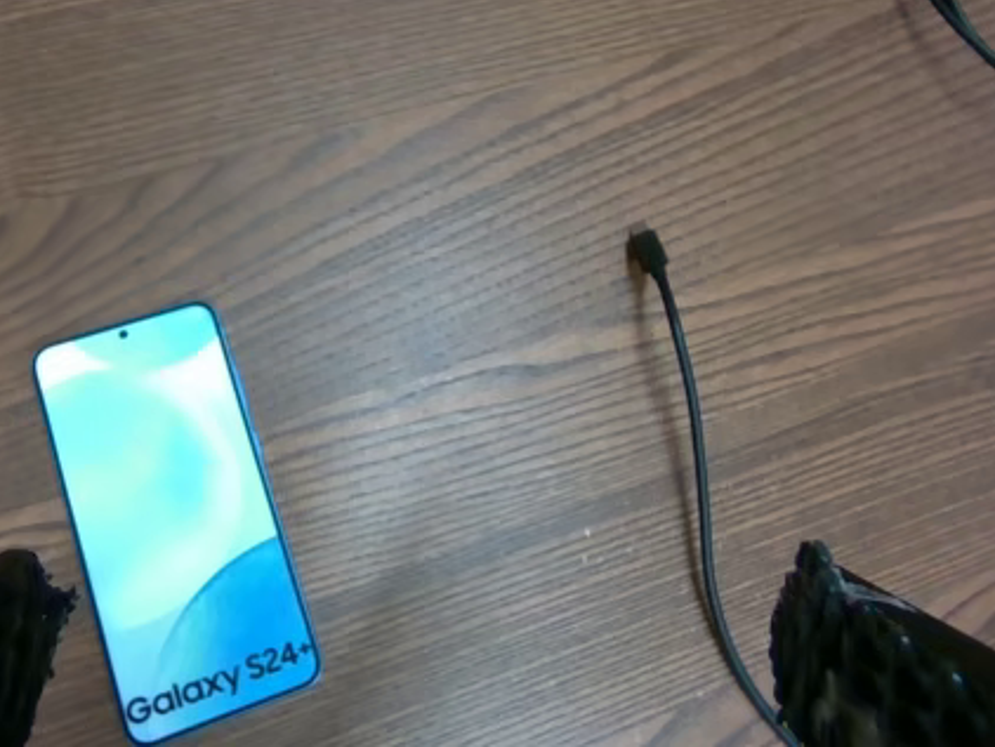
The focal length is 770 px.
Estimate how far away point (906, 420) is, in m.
0.357
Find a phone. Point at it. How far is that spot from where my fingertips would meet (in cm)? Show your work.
Where the fingertips would meet: pixel (418, 595), depth ≈ 9.5 cm
Phone: pixel (170, 517), depth ≈ 29.4 cm
Forward = object depth − fingertip depth = 29.4 − 9.5 = 19.9 cm
Right of the fingertips ≈ -9.7 cm
Down from the fingertips ≈ 4.1 cm
Total distance = √(forward² + right² + down²) = √(19.9² + (-9.7)² + 4.1²) = 22.5 cm
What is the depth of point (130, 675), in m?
0.281
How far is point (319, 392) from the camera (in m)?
0.322
